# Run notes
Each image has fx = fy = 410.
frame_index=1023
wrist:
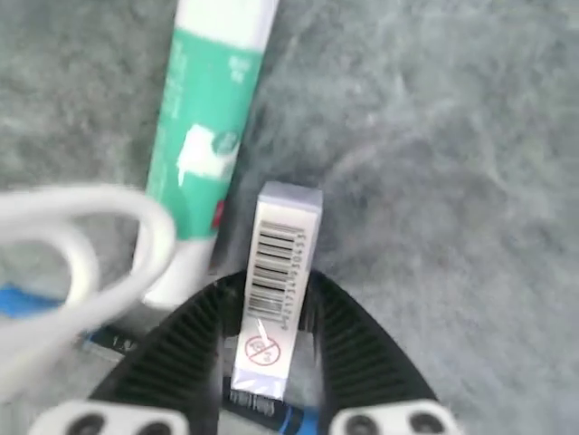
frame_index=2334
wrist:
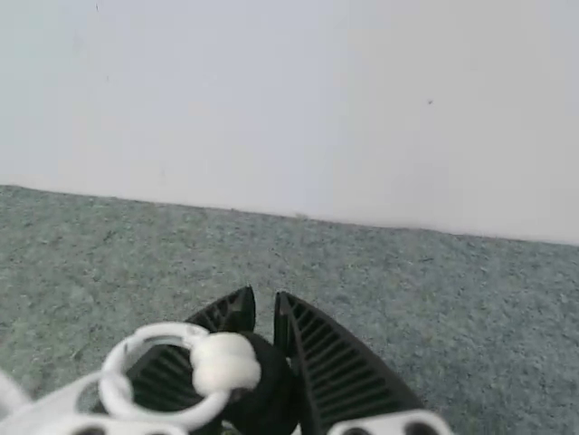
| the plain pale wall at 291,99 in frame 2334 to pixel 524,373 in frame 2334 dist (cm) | 24.7 |
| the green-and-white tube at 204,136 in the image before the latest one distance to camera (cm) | 9.8 |
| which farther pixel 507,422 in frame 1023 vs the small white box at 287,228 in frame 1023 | pixel 507,422 in frame 1023 |
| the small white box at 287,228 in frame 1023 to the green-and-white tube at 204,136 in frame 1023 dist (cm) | 3.0 |
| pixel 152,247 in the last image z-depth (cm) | 33.0 |
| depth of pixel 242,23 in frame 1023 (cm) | 9.1 |
